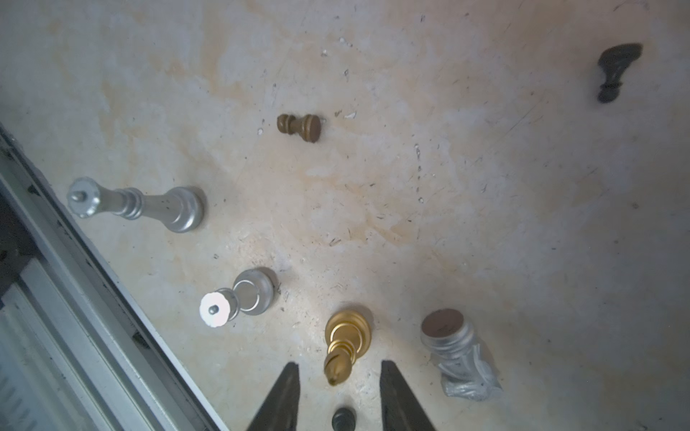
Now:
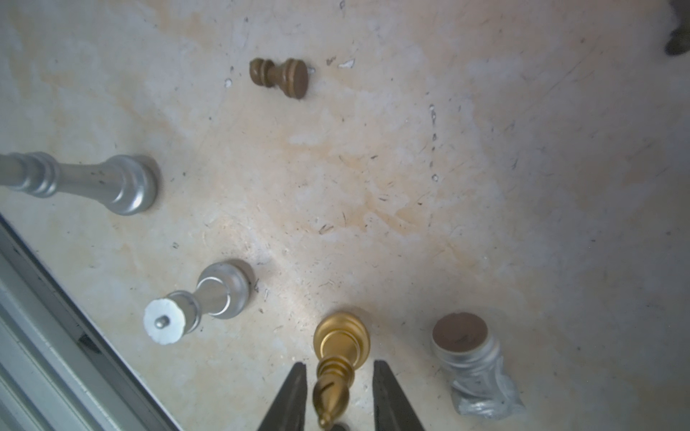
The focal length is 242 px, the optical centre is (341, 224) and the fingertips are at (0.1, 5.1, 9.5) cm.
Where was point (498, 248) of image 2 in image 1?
[475, 256]
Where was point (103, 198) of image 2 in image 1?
[167, 219]
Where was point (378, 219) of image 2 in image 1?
[376, 234]
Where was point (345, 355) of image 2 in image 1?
[350, 340]
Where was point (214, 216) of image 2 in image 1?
[246, 233]
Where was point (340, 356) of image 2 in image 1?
[346, 340]
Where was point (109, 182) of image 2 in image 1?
[172, 207]
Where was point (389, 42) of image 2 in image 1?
[382, 99]
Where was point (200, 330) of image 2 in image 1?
[233, 325]
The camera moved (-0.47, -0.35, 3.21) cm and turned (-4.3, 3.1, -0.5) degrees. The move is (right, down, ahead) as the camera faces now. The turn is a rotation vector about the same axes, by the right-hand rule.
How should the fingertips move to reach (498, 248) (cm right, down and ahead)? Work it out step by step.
In image 1: (475, 256)
Lens distortion: small
With the camera's turn undone = (475, 256) rotated by (4.3, -3.1, 0.5) degrees = (457, 238)
Disparity in x = 457 − 498 = -41 px
Pixels from centre = 457 − 341 = 116 px
Depth = (focal length × move right − pixels from centre × move ahead) ÷ disparity = (242 × (-0.47) − 116 × 3.21) ÷ (-41) = (-113.74 − 372.36) ÷ (-41) = -486.1 ÷ (-41) = 11.9 cm
Right of the camera = (x − centre x) × depth ÷ focal length = (498 − 341) × 11.9 ÷ 242 = 7.7 cm
Down from the camera = (y − centre y) × depth ÷ focal length = (248 − 224) × 11.9 ÷ 242 = 1.2 cm
From the fingertips = (right, down, depth) − fingertips = (7.7, 1.2, 11.9) − (0.1, 5.1, 9.5) = (7.6, -3.9, 2.4) cm
Would closing now pinch that exact spot? no
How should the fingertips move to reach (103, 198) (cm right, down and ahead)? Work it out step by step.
In image 1: (167, 219)
Lens distortion: small
With the camera's turn undone = (167, 219) rotated by (4.3, -3.1, 0.5) degrees = (146, 199)
Disparity in x = 146 − 103 = 43 px
Pixels from centre = 146 − 341 = -195 px
Depth = (focal length × move right − pixels from centre × move ahead) ÷ disparity = (242 × (-0.47) − (-195) × 3.21) ÷ 43 = (-113.74 − (-625.95)) ÷ 43 = 512.21 ÷ 43 = 11.9 cm
Right of the camera = (x − centre x) × depth ÷ focal length = (103 − 341) × 11.9 ÷ 242 = -11.7 cm
Down from the camera = (y − centre y) × depth ÷ focal length = (198 − 224) × 11.9 ÷ 242 = -1.3 cm
From the fingertips = (right, down, depth) − fingertips = (-11.7, -1.3, 11.9) − (0.1, 5.1, 9.5) = (-11.8, -6.4, 2.4) cm
Would closing now pinch that exact spot? no
